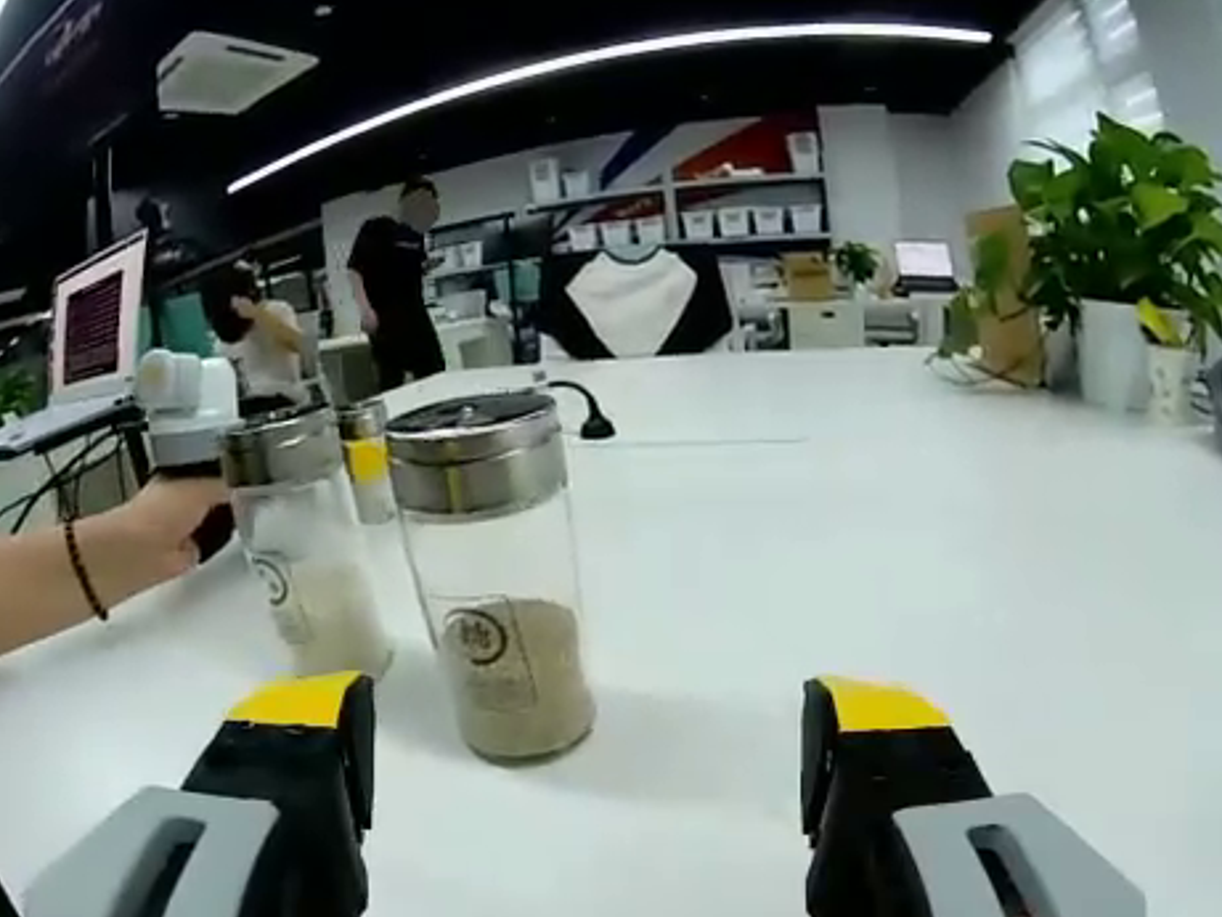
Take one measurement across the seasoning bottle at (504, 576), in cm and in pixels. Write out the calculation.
True span: about 4.6 cm
Edge pixels: (421, 588), (573, 567)
Span in pixels = sqrt((573 - 421)^2 + (588 - 567)^2) = 153 px
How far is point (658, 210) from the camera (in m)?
4.770
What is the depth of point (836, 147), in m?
4.144
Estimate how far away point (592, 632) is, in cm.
25.1
